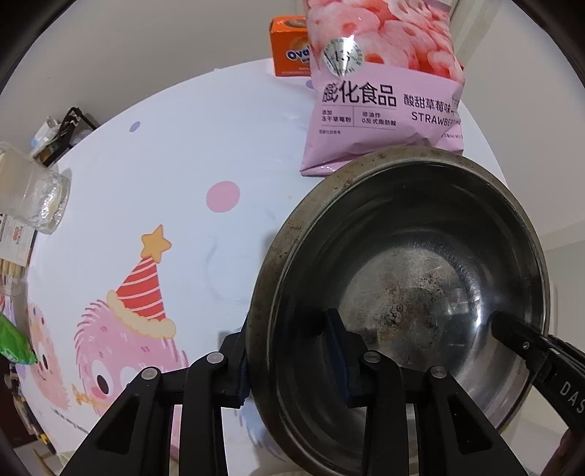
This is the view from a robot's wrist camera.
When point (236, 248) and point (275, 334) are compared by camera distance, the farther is point (236, 248).
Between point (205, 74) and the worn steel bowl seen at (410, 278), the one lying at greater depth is point (205, 74).
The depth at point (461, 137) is 113mm.
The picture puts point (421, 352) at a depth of 123mm.
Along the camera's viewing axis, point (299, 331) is 103mm out.
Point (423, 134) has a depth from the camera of 101mm.
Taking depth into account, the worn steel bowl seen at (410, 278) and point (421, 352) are 51mm apart.
